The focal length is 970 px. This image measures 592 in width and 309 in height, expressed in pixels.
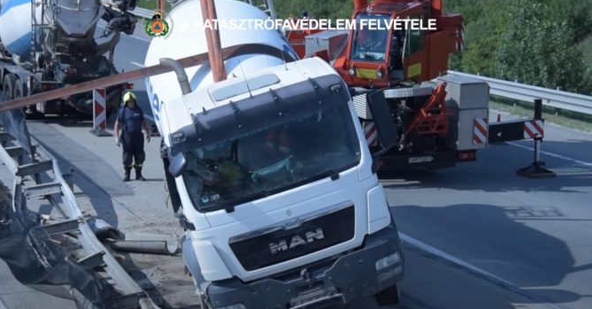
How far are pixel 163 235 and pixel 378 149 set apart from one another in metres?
4.31

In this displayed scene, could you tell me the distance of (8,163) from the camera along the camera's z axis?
1515cm

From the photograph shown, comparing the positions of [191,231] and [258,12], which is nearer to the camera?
[191,231]

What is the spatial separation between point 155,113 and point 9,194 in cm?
425

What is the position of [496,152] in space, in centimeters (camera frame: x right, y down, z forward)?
(413, -5, 2001)

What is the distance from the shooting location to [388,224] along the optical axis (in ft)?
30.5

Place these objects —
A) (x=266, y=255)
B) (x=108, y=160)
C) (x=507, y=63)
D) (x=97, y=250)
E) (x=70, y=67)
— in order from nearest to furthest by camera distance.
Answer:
(x=266, y=255) < (x=97, y=250) < (x=108, y=160) < (x=70, y=67) < (x=507, y=63)

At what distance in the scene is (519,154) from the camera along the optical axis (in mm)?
19768

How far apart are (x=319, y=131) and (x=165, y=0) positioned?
24.9 feet

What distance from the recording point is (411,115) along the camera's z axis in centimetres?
1708

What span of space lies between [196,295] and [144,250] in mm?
1497

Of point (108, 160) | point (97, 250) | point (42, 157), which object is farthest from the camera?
point (108, 160)

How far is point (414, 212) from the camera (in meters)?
15.1

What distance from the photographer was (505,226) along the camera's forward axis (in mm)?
14242

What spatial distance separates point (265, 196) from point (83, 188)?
821 centimetres

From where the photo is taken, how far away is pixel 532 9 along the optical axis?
28119mm

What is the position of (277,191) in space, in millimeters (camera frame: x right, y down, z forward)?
(-170, 345, 9044)

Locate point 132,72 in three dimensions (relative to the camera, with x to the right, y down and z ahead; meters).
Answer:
(-1.71, -0.86, 10.15)

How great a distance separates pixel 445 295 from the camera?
36.7 feet

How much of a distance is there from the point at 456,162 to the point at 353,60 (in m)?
3.15

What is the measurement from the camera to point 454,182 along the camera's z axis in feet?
56.9

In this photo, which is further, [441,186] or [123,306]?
[441,186]
